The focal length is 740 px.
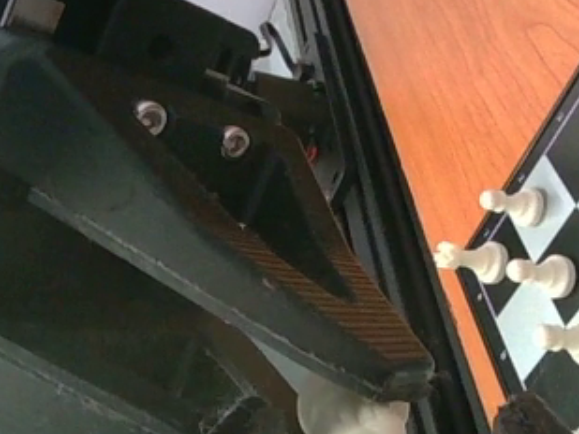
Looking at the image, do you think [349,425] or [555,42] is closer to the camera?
[349,425]

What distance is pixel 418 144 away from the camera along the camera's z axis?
0.429m

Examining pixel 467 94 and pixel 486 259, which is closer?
pixel 486 259

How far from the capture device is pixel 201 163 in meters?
0.145

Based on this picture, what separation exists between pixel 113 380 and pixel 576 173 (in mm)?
200

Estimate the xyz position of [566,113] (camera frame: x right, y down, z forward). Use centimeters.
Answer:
(10.8, -4.0, 27.5)

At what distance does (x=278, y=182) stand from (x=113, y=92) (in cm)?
3.9

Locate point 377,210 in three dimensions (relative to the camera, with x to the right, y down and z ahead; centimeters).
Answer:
(5.7, -0.4, 47.0)

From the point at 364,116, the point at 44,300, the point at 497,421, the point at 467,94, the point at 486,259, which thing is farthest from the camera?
the point at 364,116

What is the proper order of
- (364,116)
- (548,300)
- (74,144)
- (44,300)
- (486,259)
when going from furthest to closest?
(364,116)
(486,259)
(548,300)
(44,300)
(74,144)

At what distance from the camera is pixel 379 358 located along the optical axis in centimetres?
10.2

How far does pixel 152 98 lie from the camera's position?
0.136 metres

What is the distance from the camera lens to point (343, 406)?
109 mm

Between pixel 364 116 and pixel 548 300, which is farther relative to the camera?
pixel 364 116

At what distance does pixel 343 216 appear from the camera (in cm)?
52.9

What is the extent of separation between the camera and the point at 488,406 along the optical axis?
1.060ft

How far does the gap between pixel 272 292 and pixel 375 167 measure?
1.270 feet

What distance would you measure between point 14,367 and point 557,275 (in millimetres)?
192

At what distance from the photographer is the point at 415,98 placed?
445 millimetres

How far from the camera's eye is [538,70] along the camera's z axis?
32.4 cm

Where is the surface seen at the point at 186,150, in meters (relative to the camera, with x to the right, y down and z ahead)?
(-0.019, -0.013, 0.142)

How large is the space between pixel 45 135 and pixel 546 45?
26.2 centimetres

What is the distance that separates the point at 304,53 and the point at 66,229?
55.6 centimetres
